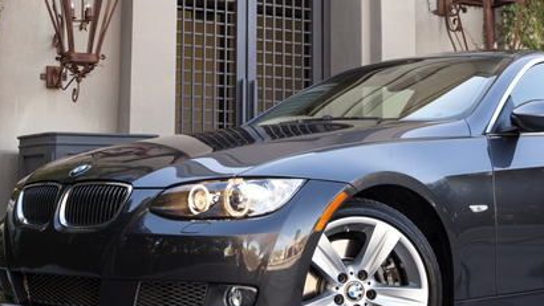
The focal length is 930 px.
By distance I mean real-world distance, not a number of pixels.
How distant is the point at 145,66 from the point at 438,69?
158 inches

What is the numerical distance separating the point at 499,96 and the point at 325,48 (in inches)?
228

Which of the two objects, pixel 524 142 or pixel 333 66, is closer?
pixel 524 142

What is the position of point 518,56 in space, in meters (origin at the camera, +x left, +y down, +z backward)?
(-1.14, -0.45, -4.29)

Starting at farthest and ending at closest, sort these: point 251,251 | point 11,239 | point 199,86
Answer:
point 199,86 → point 11,239 → point 251,251

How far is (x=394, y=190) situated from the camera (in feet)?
11.5

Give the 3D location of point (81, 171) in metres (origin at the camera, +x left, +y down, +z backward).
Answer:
(0.71, 0.07, -3.50)

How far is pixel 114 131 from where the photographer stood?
8072 millimetres

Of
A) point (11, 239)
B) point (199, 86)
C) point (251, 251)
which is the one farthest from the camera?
point (199, 86)

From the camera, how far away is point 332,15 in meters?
9.64

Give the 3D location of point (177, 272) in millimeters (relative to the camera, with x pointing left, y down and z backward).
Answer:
(307, 387, -3051)

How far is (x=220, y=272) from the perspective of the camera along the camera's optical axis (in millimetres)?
3029

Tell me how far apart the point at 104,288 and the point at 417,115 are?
152 cm

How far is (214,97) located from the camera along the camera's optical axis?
892cm

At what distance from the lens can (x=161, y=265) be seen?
3.06 m

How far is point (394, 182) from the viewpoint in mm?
3387

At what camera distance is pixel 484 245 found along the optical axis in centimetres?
361

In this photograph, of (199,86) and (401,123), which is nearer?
(401,123)

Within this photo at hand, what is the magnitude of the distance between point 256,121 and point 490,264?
1546mm

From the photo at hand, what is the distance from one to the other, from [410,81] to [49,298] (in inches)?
75.3

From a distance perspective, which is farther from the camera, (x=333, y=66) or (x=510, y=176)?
(x=333, y=66)

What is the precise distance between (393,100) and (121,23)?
14.7ft

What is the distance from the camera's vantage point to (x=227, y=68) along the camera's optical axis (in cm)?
901
